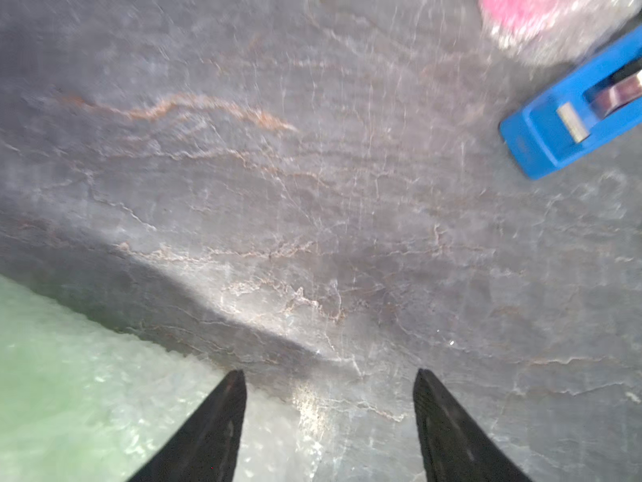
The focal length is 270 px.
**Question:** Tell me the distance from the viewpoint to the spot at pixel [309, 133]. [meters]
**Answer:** ~0.21 meters

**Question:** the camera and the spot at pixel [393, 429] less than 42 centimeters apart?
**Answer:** yes

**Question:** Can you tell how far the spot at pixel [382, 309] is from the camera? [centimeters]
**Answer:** ~20 centimeters

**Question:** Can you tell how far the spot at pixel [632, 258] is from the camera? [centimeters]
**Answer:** ~22 centimeters

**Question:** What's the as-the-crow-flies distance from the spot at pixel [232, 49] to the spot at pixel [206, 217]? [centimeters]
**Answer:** ~12 centimeters

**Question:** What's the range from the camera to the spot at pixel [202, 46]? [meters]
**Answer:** ~0.21 meters

